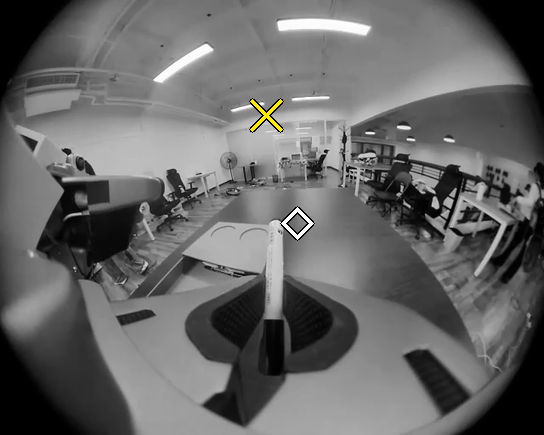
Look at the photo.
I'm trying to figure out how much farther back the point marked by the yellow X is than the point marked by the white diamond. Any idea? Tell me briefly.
Roughly 3.88m.

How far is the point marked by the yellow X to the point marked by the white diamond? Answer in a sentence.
I get 5.61m.

